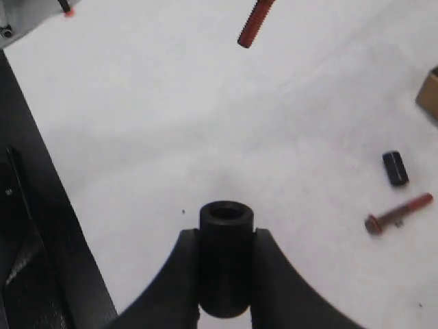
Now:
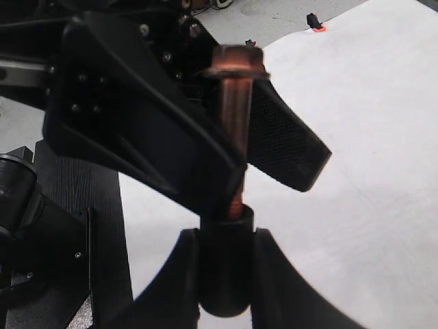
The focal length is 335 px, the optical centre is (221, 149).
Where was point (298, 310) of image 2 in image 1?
on the gripper
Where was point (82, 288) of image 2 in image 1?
[22, 218]
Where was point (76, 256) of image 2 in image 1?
[7, 192]
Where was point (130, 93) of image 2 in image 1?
moved
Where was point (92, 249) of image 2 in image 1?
[21, 182]
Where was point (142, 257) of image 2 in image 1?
[75, 177]
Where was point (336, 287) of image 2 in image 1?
[249, 155]
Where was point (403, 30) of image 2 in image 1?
out of view
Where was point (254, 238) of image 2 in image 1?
on the gripper
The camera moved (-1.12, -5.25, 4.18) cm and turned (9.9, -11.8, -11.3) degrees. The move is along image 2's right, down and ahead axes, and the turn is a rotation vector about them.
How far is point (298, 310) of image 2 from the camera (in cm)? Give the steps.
Same point in image 1: it moves with the camera, so can't triangulate
Depth ~ 7.1 cm
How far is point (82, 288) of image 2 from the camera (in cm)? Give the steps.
Same point in image 1: (22, 218)
Lens distortion: small
Without the rotation = (22, 218) rotated by (-9.9, 11.8, 11.3) degrees = (86, 239)
Disparity in y = 239 - 288 = -49 px
Pixels from centre = 239 - 149 = 90 px
Depth = (focal length * move down - pixels from centre * move ahead) / disparity = (335 * (-5.25) - 90 * 4.18) / (-49) = (-1758.75 - 376.2) / (-49) = -2134.95 / (-49) = 43.6 cm
